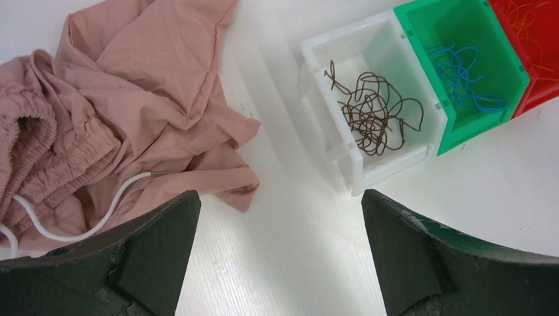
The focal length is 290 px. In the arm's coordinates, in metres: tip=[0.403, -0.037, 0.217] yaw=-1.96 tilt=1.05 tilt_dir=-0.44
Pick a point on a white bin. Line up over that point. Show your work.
White bin: pixel (367, 46)
Where the gripper would land: (265, 201)
Error right in the image ≈ 0.131 m
Error up in the image ≈ 0.201 m
Image right, in the arm's axes = (cos(yaw), sin(yaw)) = (cos(-1.96), sin(-1.96)) = (-0.379, -0.925)
Image up, in the arm's axes = (-sin(yaw), cos(yaw)) = (0.925, -0.379)
Move = error right * image right + error up * image up = 0.131 * (-0.379, -0.925) + 0.201 * (0.925, -0.379) = (0.136, -0.197) m
Target = tip + move = (0.403, -0.037) + (0.136, -0.197) = (0.539, -0.234) m
Length of the move = sqrt(0.136^2 + (-0.197)^2) = 0.239 m
Lined up already (within 0.02 m)? 0.239 >= 0.02, so no
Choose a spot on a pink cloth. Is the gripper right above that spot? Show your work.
Pink cloth: pixel (115, 111)
Where the gripper would land: (265, 201)
Error right in the image ≈ -0.144 m
Error up in the image ≈ 0.082 m
Image right, in the arm's axes = (cos(yaw), sin(yaw)) = (cos(-1.96), sin(-1.96)) = (-0.379, -0.925)
Image up, in the arm's axes = (-sin(yaw), cos(yaw)) = (0.925, -0.379)
Move = error right * image right + error up * image up = -0.144 * (-0.379, -0.925) + 0.082 * (0.925, -0.379) = (0.130, 0.102) m
Target = tip + move = (0.403, -0.037) + (0.130, 0.102) = (0.533, 0.065) m
Length of the move = sqrt(0.130^2 + 0.102^2) = 0.165 m
Lined up (within 0.02 m)? 0.165 >= 0.02, so no
